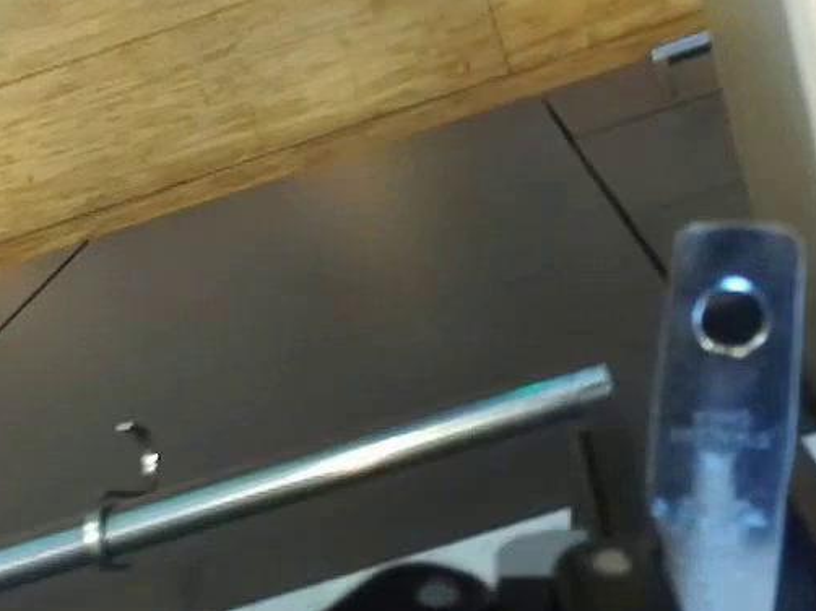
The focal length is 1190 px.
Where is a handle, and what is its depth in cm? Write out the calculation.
Pixel: (729, 426)
Endpoints: (648, 464), (792, 474)
Apparent size = √((792 - 648)² + (474 - 464)²) = 144 px
Real size ≈ 1.8 cm
Distance = focal length × real size / apparent size = 1190 × 1.8 / 144 = 14.9 cm
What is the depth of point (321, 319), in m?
0.593
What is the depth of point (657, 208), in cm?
61.1
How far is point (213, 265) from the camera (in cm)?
80.5
